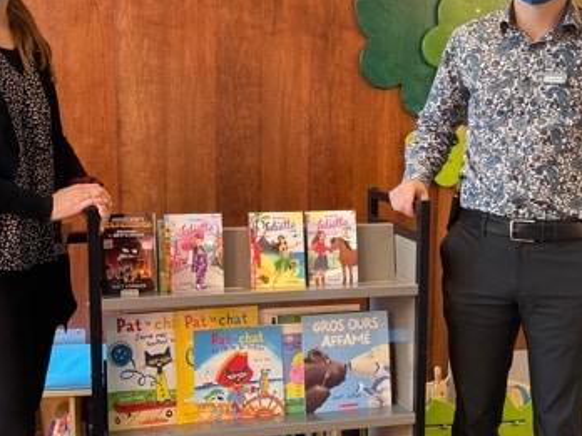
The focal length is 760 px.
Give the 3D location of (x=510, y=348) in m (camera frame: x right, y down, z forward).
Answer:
(0.62, 0.37, 2.13)

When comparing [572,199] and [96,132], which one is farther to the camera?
[96,132]

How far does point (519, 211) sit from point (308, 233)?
556mm

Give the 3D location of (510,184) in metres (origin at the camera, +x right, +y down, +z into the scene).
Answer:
(0.57, -0.09, 1.96)

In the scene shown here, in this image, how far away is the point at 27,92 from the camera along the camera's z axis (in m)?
1.80

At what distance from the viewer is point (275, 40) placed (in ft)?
9.63

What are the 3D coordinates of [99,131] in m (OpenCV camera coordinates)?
(-0.72, -0.33, 2.86)

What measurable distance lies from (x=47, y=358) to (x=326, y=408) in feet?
2.51

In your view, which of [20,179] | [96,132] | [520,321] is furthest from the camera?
[96,132]

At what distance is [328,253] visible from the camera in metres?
2.05

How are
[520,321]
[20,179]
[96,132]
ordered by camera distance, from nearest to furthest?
1. [20,179]
2. [520,321]
3. [96,132]

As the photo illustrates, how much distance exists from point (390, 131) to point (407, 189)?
1.10 meters

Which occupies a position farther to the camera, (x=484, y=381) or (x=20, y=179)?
(x=484, y=381)

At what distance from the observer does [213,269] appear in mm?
1983

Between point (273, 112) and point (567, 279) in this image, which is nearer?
point (567, 279)

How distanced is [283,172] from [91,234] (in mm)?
1316

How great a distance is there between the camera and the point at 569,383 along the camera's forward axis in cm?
202

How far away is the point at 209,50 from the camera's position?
290 centimetres

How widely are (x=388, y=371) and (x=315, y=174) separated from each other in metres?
1.10

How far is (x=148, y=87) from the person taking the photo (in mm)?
2868

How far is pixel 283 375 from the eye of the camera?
207cm

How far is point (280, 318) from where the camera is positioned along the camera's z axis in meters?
2.15

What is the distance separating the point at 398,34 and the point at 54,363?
1812mm
